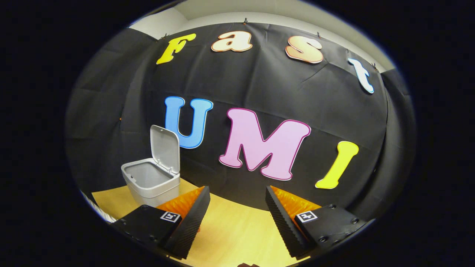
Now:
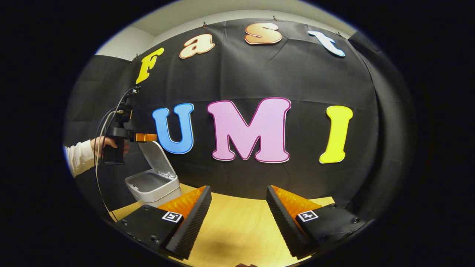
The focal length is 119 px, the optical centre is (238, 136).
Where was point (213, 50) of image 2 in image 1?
[249, 51]
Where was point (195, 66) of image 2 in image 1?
[225, 63]
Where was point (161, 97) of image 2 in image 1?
[180, 85]
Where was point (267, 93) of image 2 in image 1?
[291, 114]
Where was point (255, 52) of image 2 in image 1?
[292, 68]
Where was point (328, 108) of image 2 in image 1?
[340, 142]
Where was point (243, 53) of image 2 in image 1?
[280, 65]
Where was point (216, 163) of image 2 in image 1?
[220, 167]
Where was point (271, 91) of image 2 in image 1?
[296, 113]
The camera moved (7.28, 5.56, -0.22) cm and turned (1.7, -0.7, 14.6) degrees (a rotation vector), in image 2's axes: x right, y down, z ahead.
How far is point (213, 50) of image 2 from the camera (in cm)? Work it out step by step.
Same point in image 1: (249, 51)
Lens distortion: too large to triangulate
Depth by eye ≈ 44.7 cm
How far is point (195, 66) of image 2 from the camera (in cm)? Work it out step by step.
Same point in image 1: (225, 63)
Lens distortion: too large to triangulate
Depth by eye ≈ 48.8 cm
